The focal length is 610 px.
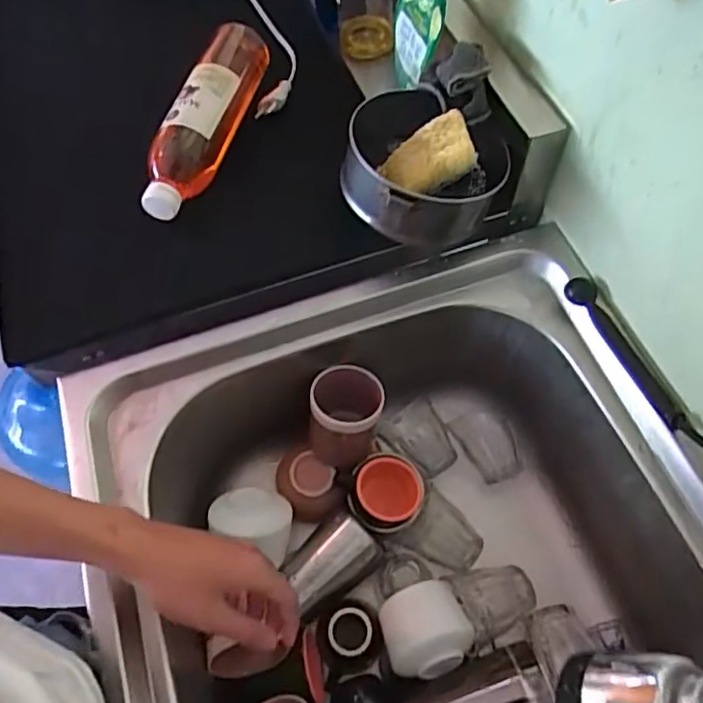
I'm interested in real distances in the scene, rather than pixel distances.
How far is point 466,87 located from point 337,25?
11.31 inches

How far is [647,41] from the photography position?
40.5 cm

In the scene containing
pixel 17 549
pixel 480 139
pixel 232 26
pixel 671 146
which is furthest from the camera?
pixel 232 26

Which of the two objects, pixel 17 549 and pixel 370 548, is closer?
pixel 17 549

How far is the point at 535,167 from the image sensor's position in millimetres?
556

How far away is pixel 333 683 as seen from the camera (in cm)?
58.3

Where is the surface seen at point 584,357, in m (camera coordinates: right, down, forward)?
(0.216, 0.006, 0.568)

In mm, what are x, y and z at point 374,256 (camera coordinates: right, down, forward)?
(21, -87, 565)

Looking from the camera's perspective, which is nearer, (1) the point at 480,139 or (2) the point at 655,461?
(2) the point at 655,461

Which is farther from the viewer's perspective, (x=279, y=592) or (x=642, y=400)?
(x=642, y=400)

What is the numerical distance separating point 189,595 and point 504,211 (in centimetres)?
43.5

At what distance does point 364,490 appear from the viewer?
62.1 cm

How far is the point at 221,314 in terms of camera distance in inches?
21.70

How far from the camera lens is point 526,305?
58.1 centimetres

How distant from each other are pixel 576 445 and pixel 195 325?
1.229ft

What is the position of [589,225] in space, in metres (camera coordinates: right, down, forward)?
(0.218, -0.115, 0.559)

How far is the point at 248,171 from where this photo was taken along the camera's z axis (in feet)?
2.277

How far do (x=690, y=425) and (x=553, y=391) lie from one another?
0.139 meters

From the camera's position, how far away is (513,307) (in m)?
0.583

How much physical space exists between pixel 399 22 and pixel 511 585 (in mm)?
568

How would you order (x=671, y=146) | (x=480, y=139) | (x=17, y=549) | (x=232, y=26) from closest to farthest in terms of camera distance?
(x=17, y=549) → (x=671, y=146) → (x=480, y=139) → (x=232, y=26)

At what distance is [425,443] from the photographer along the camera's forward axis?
2.190 ft

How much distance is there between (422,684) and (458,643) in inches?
2.18
